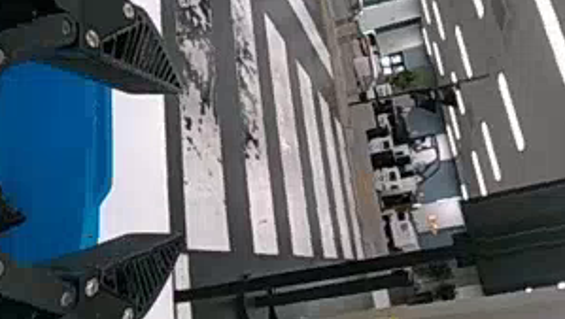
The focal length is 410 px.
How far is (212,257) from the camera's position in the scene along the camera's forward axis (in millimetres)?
2061

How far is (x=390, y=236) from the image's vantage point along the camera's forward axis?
349.62 inches

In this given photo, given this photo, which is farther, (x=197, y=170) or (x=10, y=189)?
(x=197, y=170)

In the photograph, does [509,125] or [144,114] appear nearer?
[144,114]

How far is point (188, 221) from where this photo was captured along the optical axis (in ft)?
6.304

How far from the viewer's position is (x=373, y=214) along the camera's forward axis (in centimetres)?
734.3

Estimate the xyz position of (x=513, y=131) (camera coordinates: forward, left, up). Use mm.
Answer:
(5934, -3505, 432)

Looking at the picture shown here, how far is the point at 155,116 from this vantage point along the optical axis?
19.68 inches

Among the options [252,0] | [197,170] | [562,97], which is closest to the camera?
[197,170]

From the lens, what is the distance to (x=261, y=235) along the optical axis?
2695 millimetres

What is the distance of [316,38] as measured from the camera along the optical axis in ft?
20.182

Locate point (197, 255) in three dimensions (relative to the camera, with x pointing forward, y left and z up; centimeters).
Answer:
(194.3, 38.9, -44.8)

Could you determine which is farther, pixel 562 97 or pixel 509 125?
pixel 509 125

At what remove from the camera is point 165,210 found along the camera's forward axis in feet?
1.542

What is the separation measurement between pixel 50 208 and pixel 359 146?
7424 mm

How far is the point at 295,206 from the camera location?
349.3 cm

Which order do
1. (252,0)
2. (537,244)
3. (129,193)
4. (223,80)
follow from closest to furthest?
(129,193), (537,244), (223,80), (252,0)

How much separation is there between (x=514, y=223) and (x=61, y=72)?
4.609ft

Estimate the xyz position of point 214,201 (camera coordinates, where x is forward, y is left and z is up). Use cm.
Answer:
(219.3, 35.0, -21.8)

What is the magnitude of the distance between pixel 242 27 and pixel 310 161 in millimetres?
1619

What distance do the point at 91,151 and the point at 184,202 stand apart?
66.28 inches

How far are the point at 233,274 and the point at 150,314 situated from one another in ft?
6.160

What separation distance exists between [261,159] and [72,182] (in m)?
2.691
